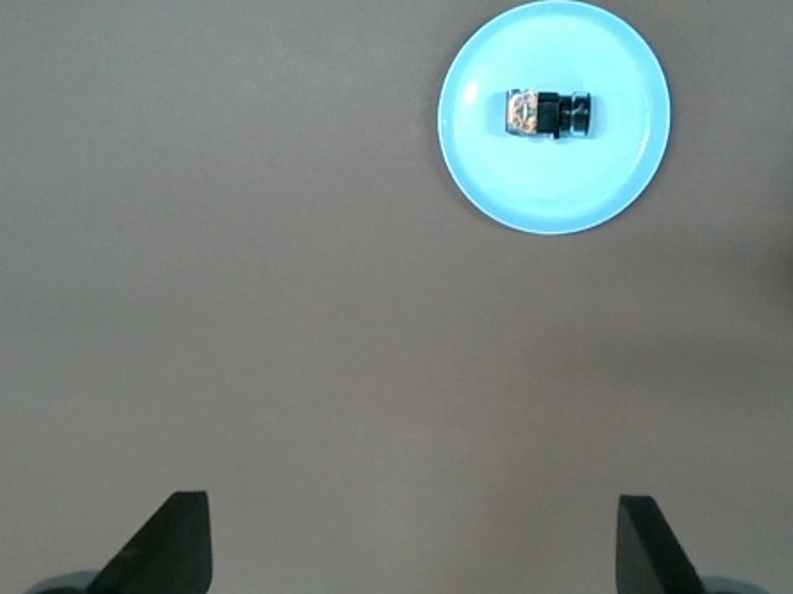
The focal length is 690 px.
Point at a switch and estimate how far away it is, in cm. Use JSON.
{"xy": [545, 115], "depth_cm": 54.3}
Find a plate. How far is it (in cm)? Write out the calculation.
Pixel: (561, 193)
Edge pixels: (554, 0), (554, 234)
Span in the image = 234 - 0 = 234 px
Real span ≈ 18.6 cm
Distance from the camera = focal length × real span / span in the image = 690 × 18.6 / 234 = 54.8 cm
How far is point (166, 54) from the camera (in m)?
0.594
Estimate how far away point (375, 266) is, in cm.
61.2
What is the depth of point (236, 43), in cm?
58.7
